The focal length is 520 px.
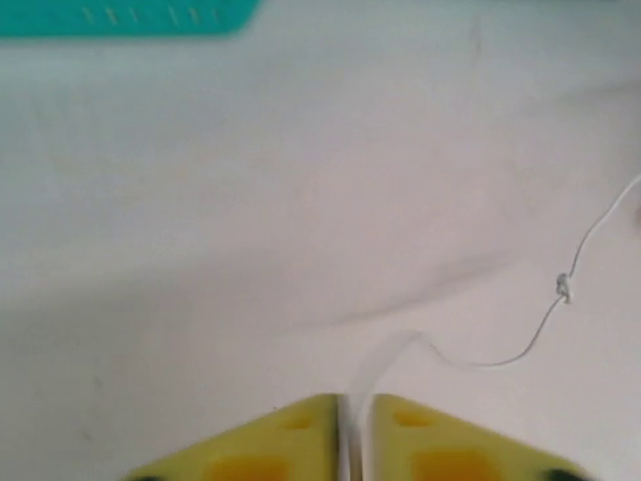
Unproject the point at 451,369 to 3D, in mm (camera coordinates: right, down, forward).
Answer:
(49, 48, 194)

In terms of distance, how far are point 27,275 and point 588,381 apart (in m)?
0.212

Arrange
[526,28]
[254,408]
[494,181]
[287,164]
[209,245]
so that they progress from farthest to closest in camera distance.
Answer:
[526,28], [494,181], [287,164], [209,245], [254,408]

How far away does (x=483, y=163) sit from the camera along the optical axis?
23.9cm

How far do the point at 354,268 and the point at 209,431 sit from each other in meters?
0.078

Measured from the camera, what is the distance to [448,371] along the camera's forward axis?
0.193 meters

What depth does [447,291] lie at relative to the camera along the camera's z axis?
207 mm

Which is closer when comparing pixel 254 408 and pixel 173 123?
pixel 254 408

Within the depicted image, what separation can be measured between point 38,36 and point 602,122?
27.2cm

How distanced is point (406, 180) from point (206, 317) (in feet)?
0.337

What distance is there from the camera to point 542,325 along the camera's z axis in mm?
210

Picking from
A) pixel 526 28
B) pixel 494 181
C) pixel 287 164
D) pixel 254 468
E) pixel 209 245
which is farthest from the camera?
pixel 526 28

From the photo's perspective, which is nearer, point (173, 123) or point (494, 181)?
point (173, 123)

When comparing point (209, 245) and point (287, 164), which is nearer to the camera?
point (209, 245)

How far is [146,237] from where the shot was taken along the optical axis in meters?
0.190

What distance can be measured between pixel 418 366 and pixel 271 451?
12.8cm

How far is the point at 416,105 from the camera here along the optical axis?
0.804 ft

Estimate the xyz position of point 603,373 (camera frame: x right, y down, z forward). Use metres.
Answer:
(0.116, 0.054, 0.207)

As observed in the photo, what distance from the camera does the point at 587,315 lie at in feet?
0.712

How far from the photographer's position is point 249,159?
0.213 metres

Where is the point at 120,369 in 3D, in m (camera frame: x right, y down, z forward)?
(-0.064, 0.041, 0.170)

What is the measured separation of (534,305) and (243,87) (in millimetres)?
155

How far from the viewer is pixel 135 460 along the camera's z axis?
160mm
